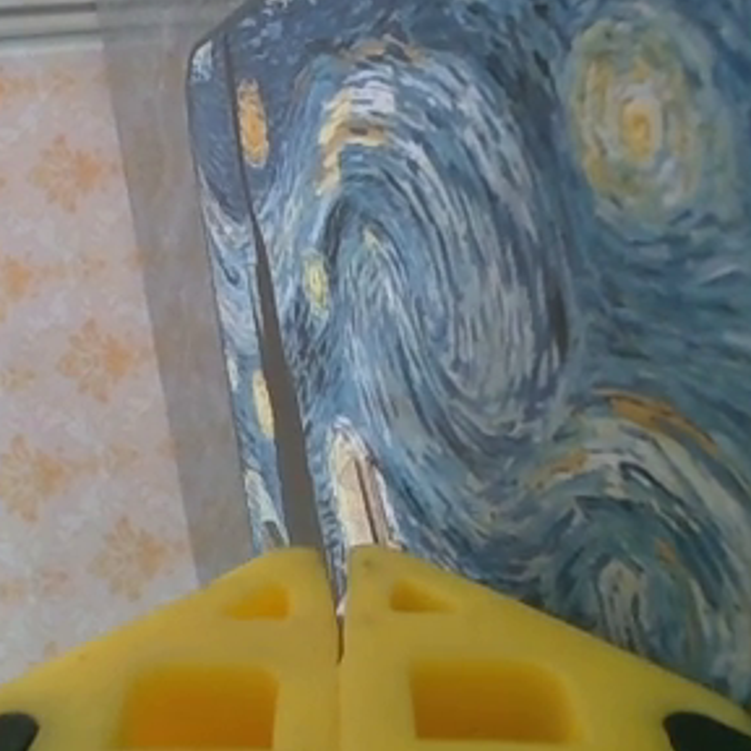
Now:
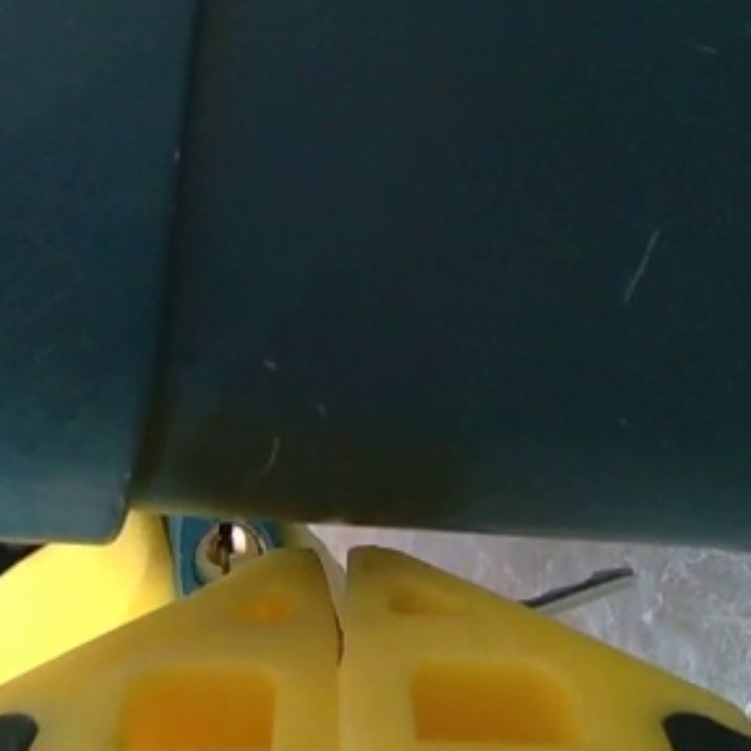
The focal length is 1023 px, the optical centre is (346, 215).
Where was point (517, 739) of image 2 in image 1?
on the gripper
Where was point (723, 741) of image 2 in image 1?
on the gripper
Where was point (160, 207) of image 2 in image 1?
moved
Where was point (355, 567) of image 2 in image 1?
on the gripper
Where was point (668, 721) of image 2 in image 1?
on the gripper
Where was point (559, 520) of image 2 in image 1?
moved
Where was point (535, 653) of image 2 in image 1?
on the gripper
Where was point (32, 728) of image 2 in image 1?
on the gripper
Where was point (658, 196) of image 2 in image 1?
out of view
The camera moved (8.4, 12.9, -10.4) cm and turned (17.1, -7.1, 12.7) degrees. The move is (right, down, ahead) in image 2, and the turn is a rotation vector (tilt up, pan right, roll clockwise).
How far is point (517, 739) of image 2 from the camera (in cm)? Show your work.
Same point in image 1: it moves with the camera, so can't triangulate
Estimated depth ≈ 7.3 cm
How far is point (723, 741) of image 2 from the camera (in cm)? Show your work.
Same point in image 1: it moves with the camera, so can't triangulate
Estimated depth ≈ 6.1 cm
